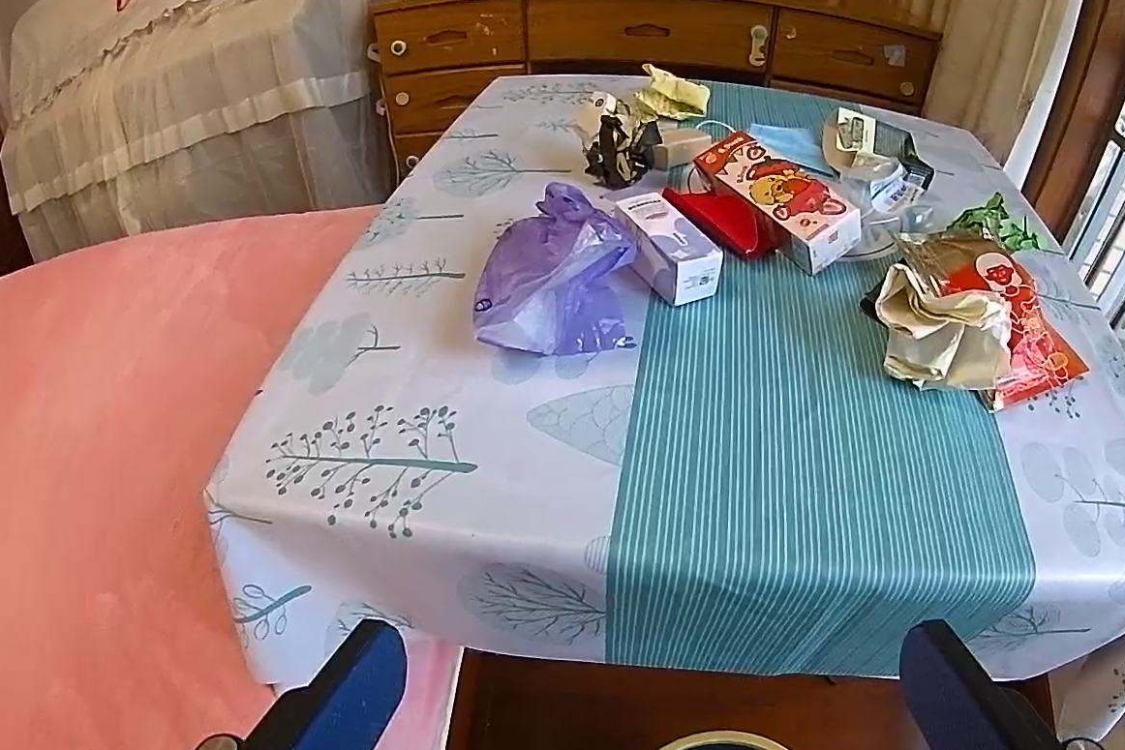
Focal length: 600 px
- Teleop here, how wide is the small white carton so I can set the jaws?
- ~5.0 centimeters
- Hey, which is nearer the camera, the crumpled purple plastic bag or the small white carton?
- the crumpled purple plastic bag
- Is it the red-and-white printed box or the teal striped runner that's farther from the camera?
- the red-and-white printed box
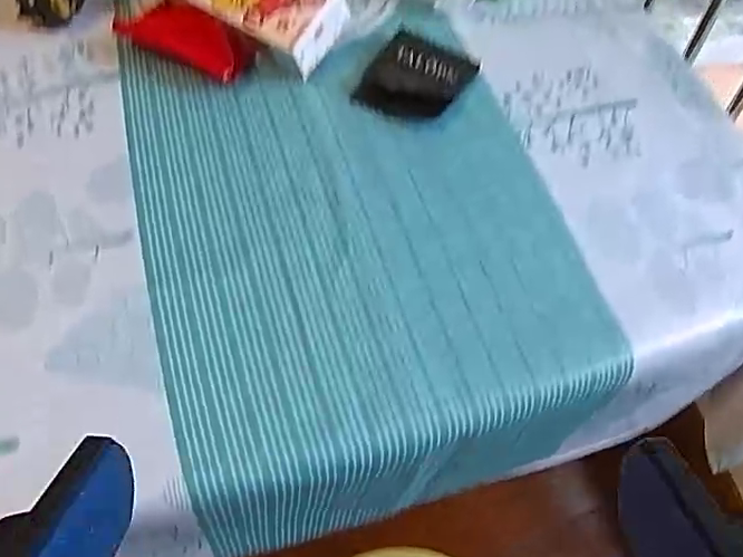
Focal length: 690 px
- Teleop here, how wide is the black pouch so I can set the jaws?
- ~6.0 centimeters
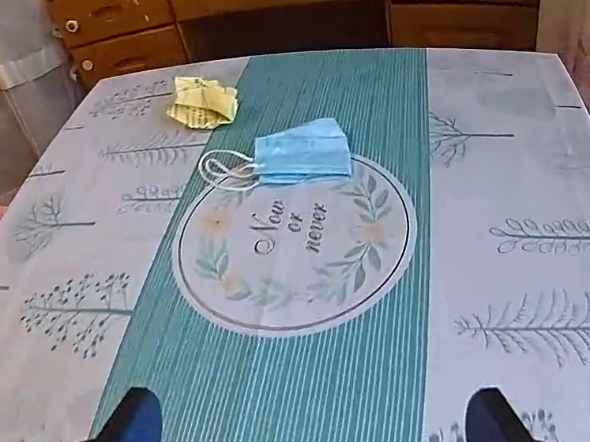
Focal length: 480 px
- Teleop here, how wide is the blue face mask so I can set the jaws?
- ~4.7 centimeters
